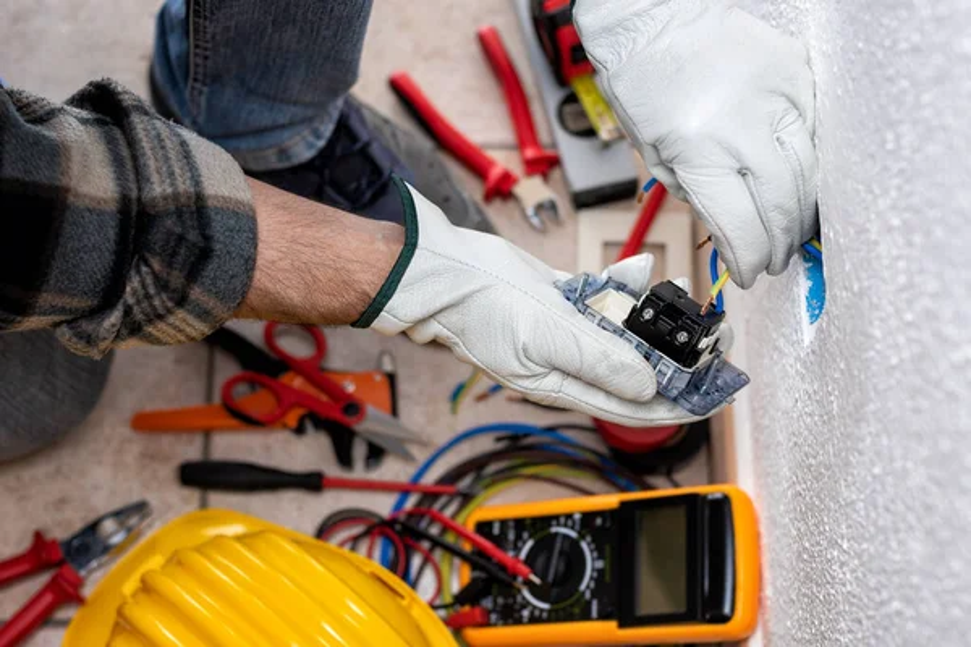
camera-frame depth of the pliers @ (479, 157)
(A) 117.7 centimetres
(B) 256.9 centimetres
(A)
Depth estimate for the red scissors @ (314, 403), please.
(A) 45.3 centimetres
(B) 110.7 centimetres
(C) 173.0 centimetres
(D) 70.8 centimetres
(B)
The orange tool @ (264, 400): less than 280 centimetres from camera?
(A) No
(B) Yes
(B)
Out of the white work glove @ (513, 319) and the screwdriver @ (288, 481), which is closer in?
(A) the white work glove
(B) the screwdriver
(A)
